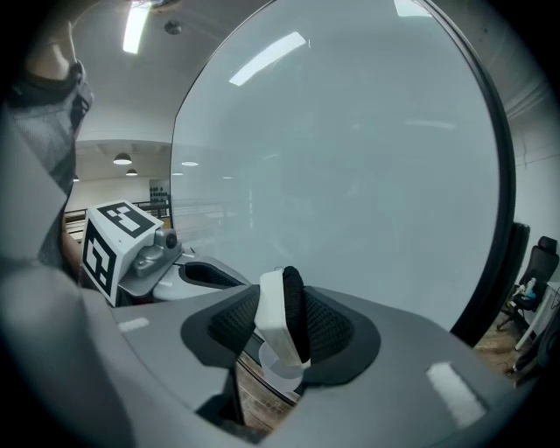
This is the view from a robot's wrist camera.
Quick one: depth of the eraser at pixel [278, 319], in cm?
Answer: 9 cm from the camera.
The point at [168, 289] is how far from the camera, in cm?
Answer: Looks like 9 cm.
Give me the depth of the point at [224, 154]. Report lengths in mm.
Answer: 282 mm or so.
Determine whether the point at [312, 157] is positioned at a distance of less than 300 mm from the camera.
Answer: Yes.
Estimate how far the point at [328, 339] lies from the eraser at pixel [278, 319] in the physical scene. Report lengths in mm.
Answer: Close to 40 mm.
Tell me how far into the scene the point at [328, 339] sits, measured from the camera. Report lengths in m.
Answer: Approximately 0.07 m.
